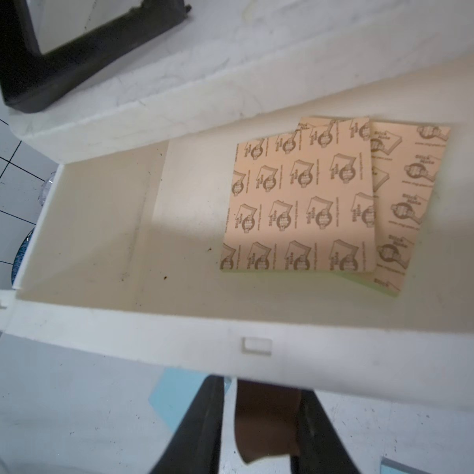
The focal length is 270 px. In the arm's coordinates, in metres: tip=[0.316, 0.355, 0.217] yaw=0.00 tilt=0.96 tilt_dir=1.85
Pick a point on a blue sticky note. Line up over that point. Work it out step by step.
Blue sticky note: pixel (179, 384)
Going straight down, the gripper lands at: (256, 388)
Gap right in the image ~ -0.179 m
Gap up in the image ~ -0.008 m
Image right, in the arm's axes = (cos(yaw), sin(yaw)) = (cos(0.00), sin(0.00)) = (1.000, 0.000)
Image up, in the arm's axes = (-sin(yaw), cos(yaw)) = (0.000, 1.000)
Move = gap right * image right + gap up * image up = -0.179 * (1.000, 0.000) + (-0.008) * (0.000, 1.000) = (-0.179, -0.008) m
Target = tip + move = (0.316, 0.355) + (-0.179, -0.008) = (0.137, 0.347) m
Distance to move = sqrt((-0.179)**2 + (-0.008)**2) = 0.179 m
Lined up before moving (within 0.02 m)? 0.179 >= 0.02, so no
